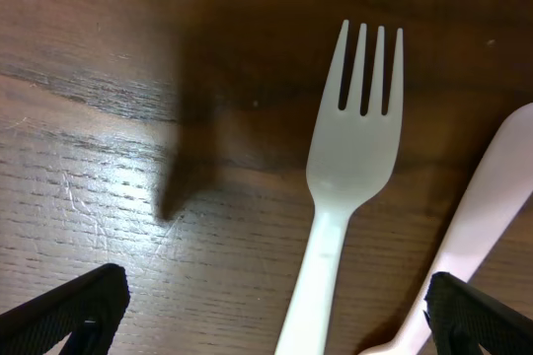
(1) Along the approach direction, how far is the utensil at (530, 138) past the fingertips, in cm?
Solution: 2.1
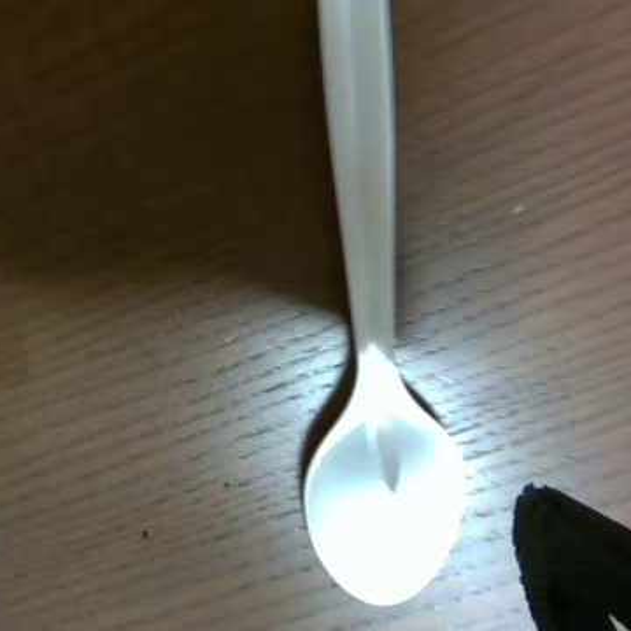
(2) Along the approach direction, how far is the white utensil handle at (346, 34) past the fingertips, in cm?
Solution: 4.3
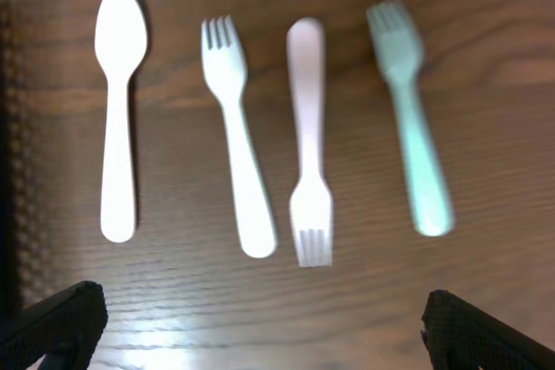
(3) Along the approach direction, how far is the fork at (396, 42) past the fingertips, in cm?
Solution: 16.8
